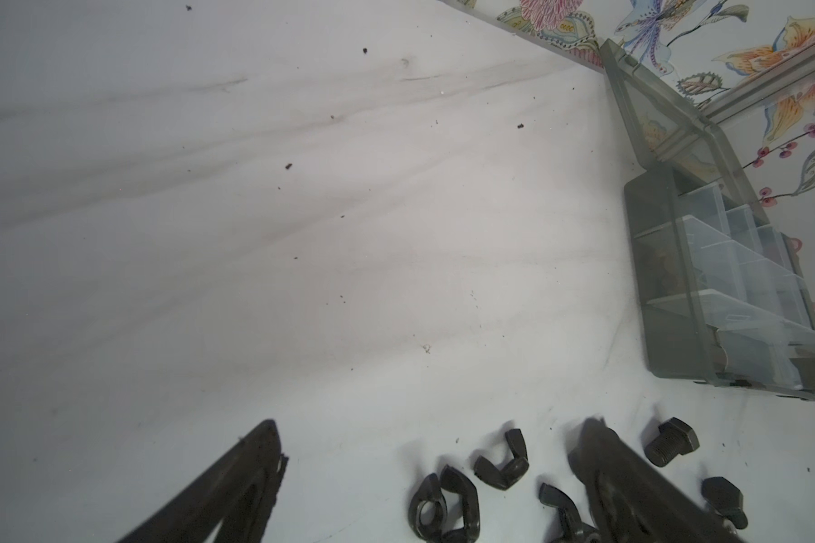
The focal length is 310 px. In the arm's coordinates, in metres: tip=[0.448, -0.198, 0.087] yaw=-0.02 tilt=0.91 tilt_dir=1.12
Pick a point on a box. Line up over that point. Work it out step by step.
Box: pixel (668, 291)
Where the gripper would land: (363, 413)
Offset right in the picture ≈ 0.260 m
Offset up in the picture ≈ 0.083 m
Picture right, in the arm's axes = (cos(yaw), sin(yaw)) = (cos(-0.02), sin(-0.02)) = (1.000, -0.020)
Picture up, in the arm's axes = (-sin(yaw), cos(yaw)) = (0.020, 1.000)
Move = offset right × picture right + offset up × picture up = 0.260 × (1.000, -0.020) + 0.083 × (0.020, 1.000) = (0.262, 0.078) m
New position = tip + move = (0.448, -0.198) + (0.262, 0.078) = (0.710, -0.120) m
Distance to move = √(0.262² + 0.078²) = 0.273 m
Lined up to begin with (within 0.02 m)? 0.273 ≥ 0.02, so no
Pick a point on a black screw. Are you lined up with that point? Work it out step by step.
Black screw: pixel (670, 440)
Where the gripper would land: (363, 413)
Offset right in the picture ≈ 0.247 m
Offset up in the picture ≈ -0.028 m
Picture right, in the arm's axes = (cos(yaw), sin(yaw)) = (cos(-0.02), sin(-0.02)) = (1.000, -0.020)
Picture up, in the arm's axes = (-sin(yaw), cos(yaw)) = (0.020, 1.000)
Move = offset right × picture right + offset up × picture up = 0.247 × (1.000, -0.020) + (-0.028) × (0.020, 1.000) = (0.246, -0.033) m
New position = tip + move = (0.448, -0.198) + (0.246, -0.033) = (0.694, -0.231) m
Distance to move = √(0.246² + (-0.033)²) = 0.248 m
Lined up (within 0.02 m)? 0.248 ≥ 0.02, so no
